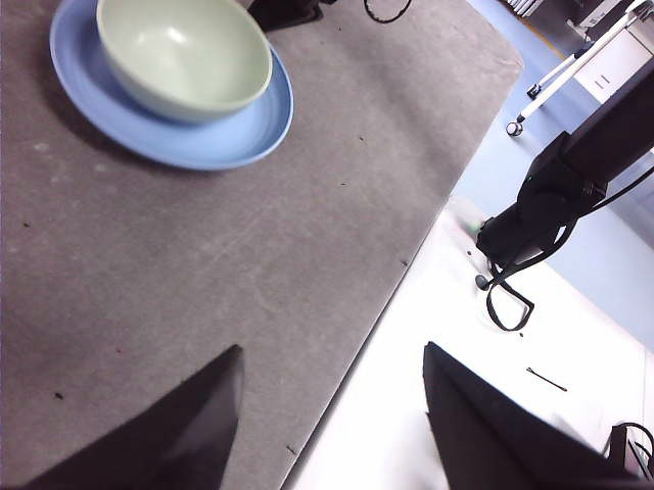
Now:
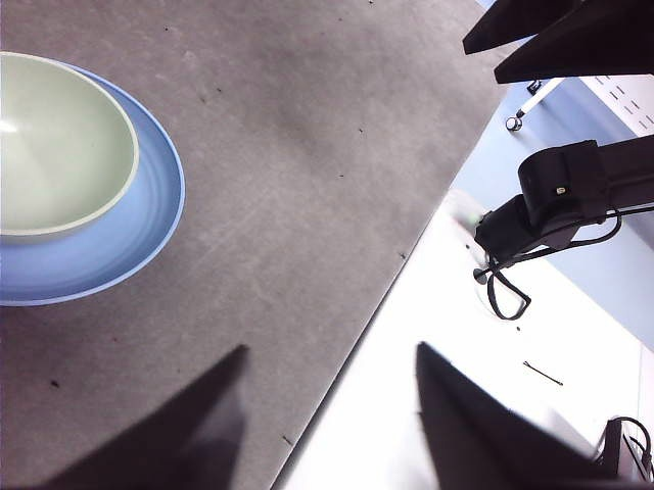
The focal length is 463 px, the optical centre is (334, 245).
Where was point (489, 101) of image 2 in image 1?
[490, 107]
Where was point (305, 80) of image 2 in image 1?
[305, 89]
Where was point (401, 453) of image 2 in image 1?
[405, 462]
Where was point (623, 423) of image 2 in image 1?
[628, 428]
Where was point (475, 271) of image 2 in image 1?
[478, 277]
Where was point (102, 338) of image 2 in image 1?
[106, 349]
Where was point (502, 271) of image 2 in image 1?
[505, 279]
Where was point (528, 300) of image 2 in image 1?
[532, 305]
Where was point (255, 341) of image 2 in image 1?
[258, 350]
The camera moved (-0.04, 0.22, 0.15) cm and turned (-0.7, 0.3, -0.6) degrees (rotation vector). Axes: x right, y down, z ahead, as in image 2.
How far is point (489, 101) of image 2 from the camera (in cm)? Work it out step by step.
Match in image 1: (490, 107)
Lens distortion: small
With the camera's turn undone = (490, 107) rotated by (0.7, -0.3, 0.6) degrees = (489, 103)
Disparity in y = 103 - 101 = 2 px, too small to triangulate
Depth ≈ 73.0 cm
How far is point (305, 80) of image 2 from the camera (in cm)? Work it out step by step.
Match in image 1: (305, 89)
Lens distortion: small
With the camera's turn undone = (305, 89) rotated by (0.7, -0.3, 0.6) degrees = (304, 82)
Disparity in y = 82 - 80 = 2 px, too small to triangulate
Depth ≈ 53.5 cm
